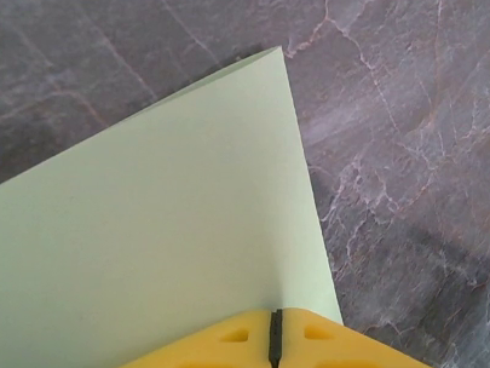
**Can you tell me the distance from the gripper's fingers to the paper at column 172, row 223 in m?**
0.037 metres

